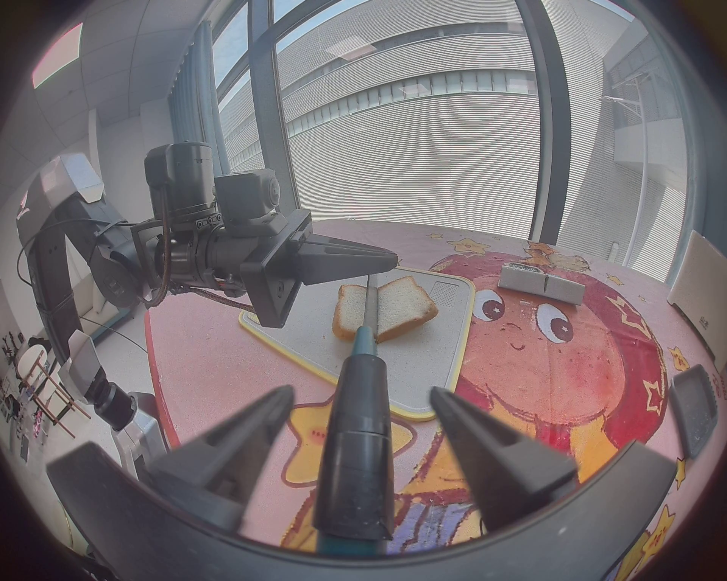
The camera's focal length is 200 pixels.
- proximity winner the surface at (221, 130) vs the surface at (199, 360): The surface at (199, 360).
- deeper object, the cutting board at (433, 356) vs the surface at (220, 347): The surface at (220, 347).
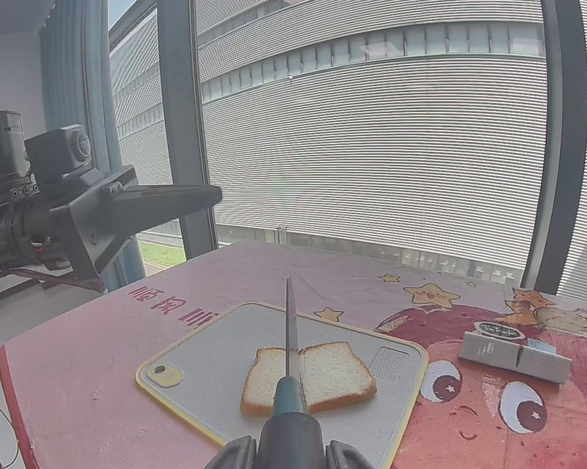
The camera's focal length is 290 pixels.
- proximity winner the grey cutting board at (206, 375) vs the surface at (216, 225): The grey cutting board at (206, 375).
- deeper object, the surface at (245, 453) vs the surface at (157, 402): The surface at (157, 402).
